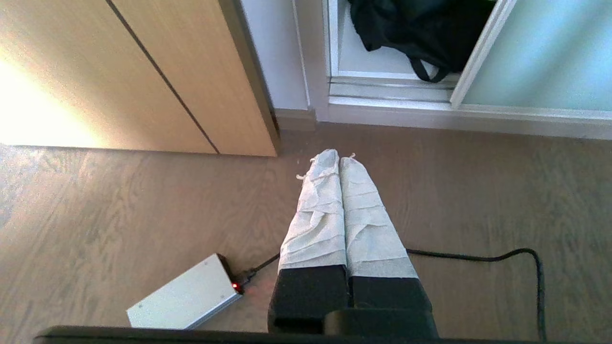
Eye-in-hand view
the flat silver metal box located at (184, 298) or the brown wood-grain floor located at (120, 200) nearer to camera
The flat silver metal box

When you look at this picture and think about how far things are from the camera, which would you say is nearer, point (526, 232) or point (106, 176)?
Point (526, 232)

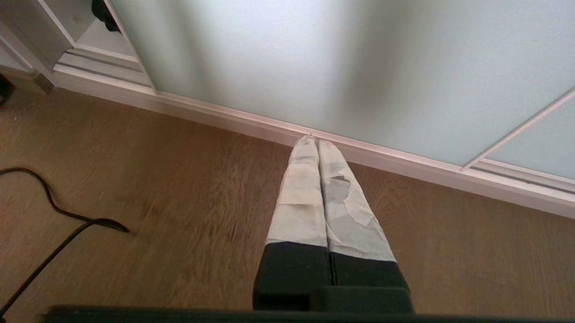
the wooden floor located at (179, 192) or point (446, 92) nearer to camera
Point (446, 92)

